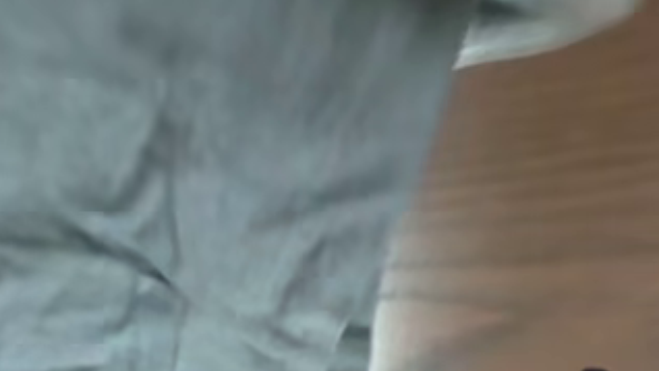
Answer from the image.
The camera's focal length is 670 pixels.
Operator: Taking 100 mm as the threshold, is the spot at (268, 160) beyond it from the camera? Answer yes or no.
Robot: Yes
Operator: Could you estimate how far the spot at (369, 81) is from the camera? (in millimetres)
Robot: 170
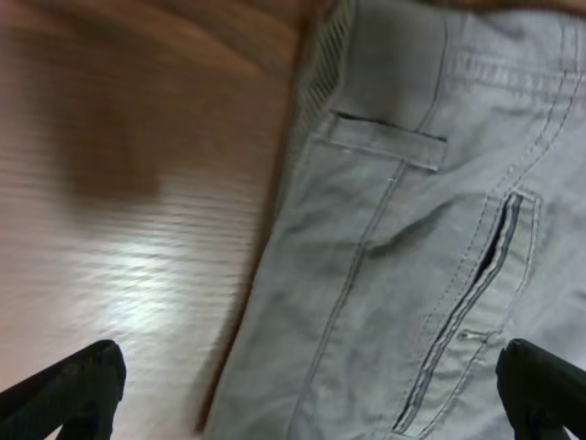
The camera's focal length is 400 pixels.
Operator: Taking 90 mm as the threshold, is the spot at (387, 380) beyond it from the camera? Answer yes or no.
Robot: Yes
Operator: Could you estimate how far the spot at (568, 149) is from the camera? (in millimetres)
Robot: 175
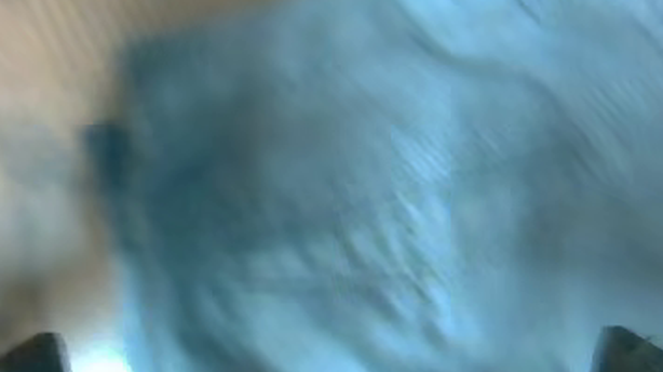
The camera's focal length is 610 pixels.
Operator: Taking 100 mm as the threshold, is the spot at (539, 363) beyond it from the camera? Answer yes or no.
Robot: Yes
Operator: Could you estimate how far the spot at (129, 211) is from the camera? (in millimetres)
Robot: 258
